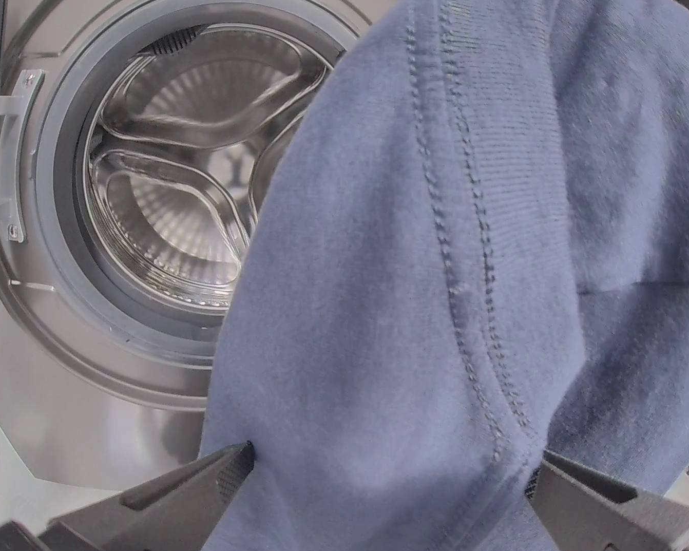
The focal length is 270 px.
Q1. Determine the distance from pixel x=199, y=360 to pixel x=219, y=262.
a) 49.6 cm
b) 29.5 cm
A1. b) 29.5 cm

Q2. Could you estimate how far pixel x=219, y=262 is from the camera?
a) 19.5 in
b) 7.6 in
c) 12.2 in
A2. a) 19.5 in

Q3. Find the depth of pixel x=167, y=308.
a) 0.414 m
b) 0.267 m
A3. b) 0.267 m

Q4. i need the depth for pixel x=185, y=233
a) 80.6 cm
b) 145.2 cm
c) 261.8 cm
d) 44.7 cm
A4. d) 44.7 cm

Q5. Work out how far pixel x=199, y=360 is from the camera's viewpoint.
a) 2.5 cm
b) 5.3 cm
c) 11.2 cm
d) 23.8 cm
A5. d) 23.8 cm

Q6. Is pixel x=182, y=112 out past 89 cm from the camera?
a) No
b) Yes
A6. a) No

